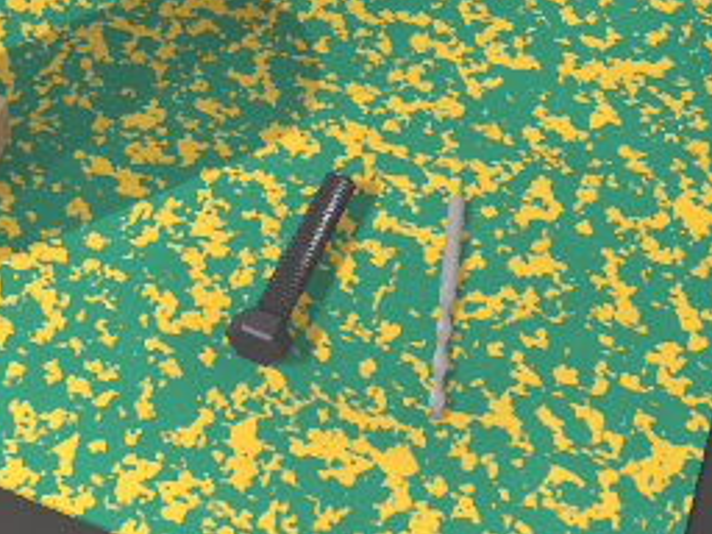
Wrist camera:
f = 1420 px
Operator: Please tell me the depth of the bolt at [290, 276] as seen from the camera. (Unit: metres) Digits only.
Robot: 0.314
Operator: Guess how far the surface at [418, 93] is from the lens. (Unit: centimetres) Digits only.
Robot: 36.3
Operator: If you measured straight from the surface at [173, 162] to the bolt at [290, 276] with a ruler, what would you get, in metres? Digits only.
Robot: 0.048
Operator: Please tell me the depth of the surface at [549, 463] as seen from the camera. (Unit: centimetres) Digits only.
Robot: 30.8
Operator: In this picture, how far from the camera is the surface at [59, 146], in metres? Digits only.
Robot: 0.339
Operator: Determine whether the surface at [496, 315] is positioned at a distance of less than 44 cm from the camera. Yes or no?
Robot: yes
